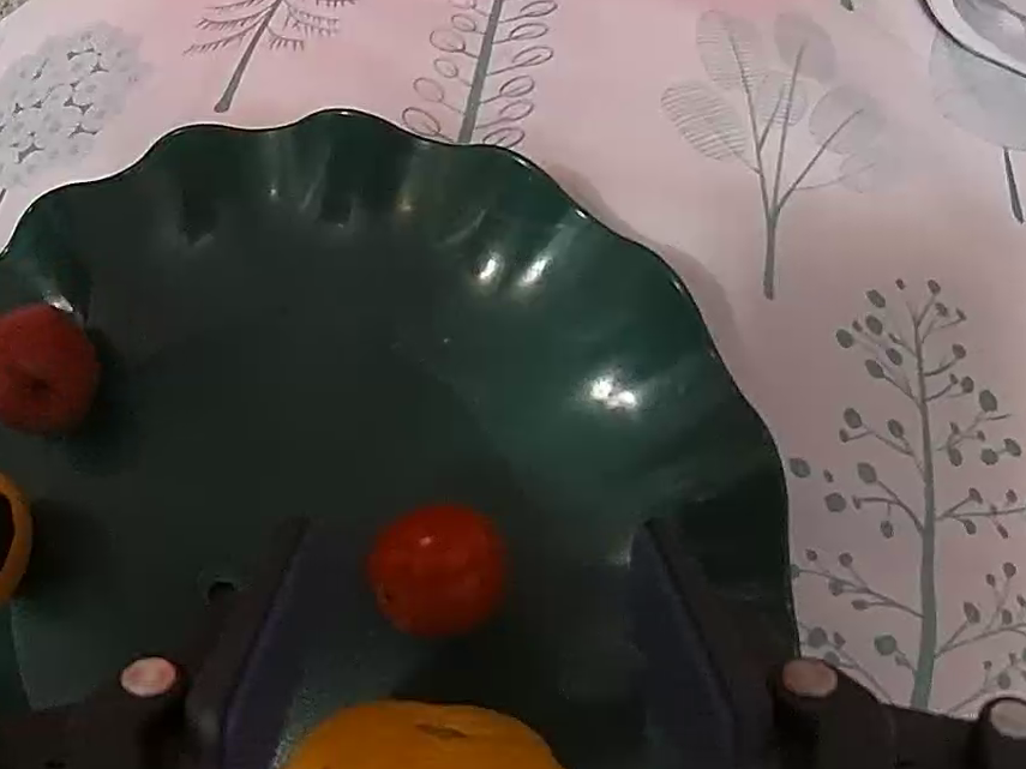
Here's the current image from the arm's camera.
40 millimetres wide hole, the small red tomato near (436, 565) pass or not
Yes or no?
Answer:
yes
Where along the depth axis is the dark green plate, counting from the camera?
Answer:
about 181 millimetres
